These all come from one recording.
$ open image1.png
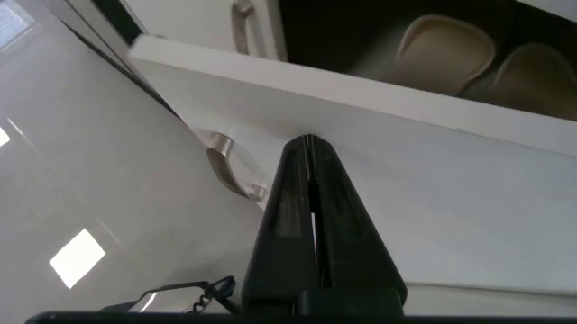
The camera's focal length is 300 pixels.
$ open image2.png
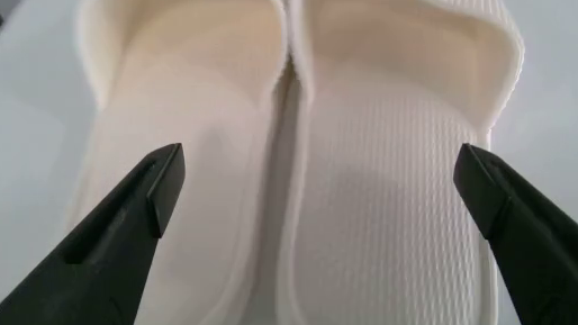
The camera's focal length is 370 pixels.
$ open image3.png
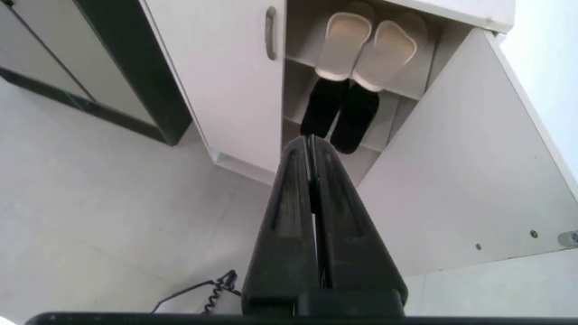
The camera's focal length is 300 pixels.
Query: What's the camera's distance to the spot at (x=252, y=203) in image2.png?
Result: 19.3 centimeters
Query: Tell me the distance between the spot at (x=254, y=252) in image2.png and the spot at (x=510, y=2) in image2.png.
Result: 24.0 centimeters
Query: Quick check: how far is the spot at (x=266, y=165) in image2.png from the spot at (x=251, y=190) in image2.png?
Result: 1.9 centimeters
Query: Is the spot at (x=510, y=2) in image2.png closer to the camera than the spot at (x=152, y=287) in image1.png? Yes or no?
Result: yes
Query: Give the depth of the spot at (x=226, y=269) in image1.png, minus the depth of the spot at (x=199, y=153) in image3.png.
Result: -30.4 centimeters
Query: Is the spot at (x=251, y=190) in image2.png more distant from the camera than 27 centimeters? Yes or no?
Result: no
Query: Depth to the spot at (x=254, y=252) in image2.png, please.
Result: 18.1 centimeters
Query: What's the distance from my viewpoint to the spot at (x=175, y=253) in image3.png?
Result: 101.3 centimeters
